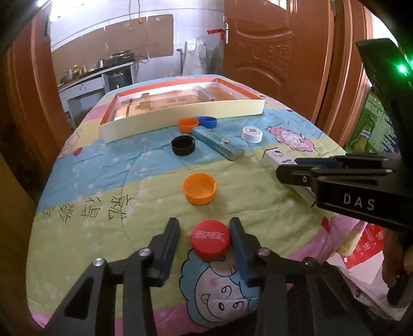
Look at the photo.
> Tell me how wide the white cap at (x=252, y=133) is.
0.030 metres
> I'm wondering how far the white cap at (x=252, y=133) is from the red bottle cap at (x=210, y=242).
0.161 metres
